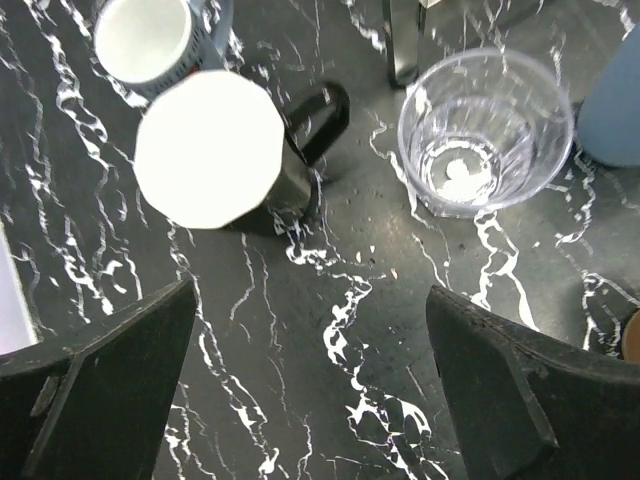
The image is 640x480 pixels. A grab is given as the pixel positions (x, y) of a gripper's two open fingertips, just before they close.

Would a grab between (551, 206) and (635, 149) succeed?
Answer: No

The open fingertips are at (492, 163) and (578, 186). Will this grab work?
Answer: Yes

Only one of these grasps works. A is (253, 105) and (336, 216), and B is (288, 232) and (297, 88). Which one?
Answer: B

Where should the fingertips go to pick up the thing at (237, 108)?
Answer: [[262, 244], [280, 93]]

